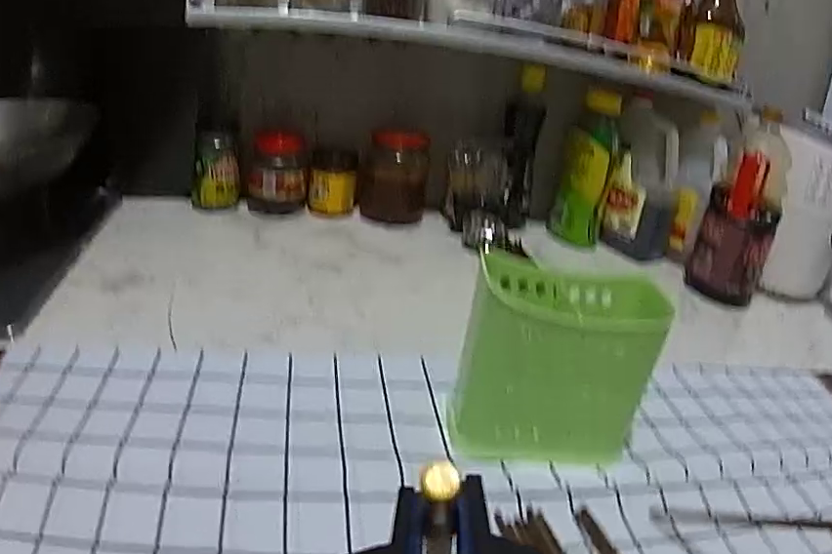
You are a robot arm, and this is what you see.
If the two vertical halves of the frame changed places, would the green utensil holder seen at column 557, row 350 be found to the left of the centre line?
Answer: Yes
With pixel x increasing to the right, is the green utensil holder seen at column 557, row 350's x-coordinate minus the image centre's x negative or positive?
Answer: Positive
